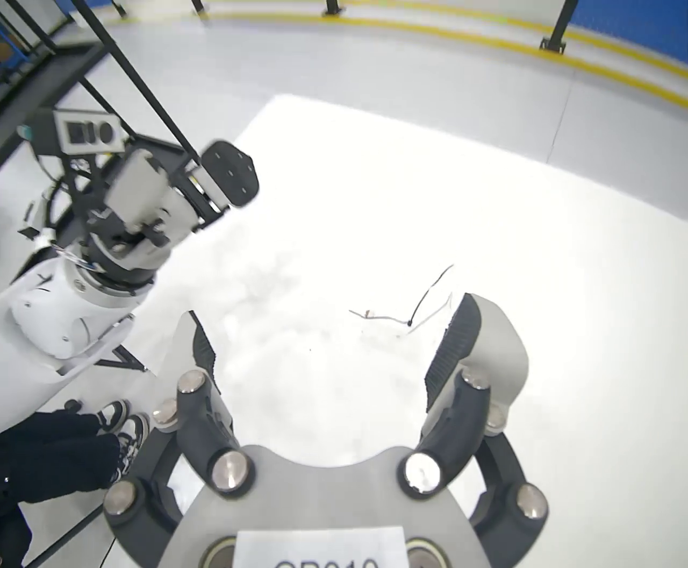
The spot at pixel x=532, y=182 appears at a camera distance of 39.8 centimeters.
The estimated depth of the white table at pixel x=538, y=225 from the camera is 36.8 centimeters.
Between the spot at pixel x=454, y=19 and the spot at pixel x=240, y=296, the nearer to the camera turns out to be the spot at pixel x=240, y=296.
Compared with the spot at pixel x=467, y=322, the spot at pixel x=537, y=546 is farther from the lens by 15.3 centimeters.
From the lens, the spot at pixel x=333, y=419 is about 32.1 centimeters away.
